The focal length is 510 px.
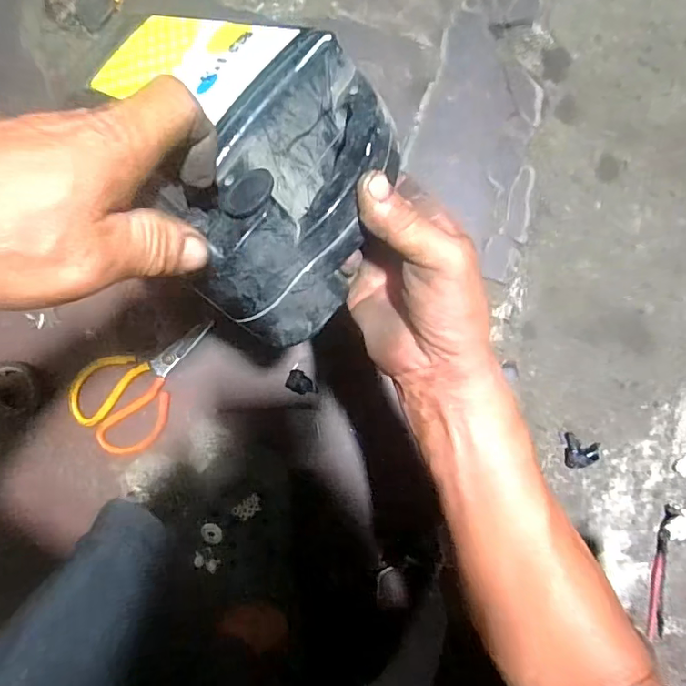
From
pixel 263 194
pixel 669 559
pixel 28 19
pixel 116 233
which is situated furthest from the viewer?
pixel 669 559

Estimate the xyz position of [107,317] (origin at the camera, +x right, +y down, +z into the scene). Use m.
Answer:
(-0.259, -0.025, 0.539)

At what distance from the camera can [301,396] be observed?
54.2cm

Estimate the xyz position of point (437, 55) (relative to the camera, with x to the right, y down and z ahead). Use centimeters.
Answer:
(8.9, -28.6, 55.3)

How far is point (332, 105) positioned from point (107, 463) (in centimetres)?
43.5

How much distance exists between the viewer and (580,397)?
57.7cm

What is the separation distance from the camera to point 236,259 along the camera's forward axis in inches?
9.89

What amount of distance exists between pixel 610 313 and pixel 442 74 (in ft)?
1.000

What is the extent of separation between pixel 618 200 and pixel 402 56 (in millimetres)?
272

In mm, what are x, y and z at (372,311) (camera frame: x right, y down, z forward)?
(15, -16, 305)

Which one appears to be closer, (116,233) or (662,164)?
(116,233)

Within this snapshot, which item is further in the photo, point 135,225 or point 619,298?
point 619,298

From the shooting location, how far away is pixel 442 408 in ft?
0.949

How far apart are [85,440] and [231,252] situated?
396 mm

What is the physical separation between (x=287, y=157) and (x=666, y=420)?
52.8 cm

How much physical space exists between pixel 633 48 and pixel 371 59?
0.269 meters

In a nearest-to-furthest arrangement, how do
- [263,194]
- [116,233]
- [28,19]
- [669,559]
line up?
[116,233] < [263,194] < [28,19] < [669,559]

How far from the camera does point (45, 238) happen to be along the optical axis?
6.24 inches

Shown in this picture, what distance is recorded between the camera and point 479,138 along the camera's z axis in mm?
555

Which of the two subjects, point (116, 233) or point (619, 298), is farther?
point (619, 298)

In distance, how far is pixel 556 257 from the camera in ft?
1.859

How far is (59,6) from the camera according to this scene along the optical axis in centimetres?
54.4

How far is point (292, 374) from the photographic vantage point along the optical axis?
21.27 inches
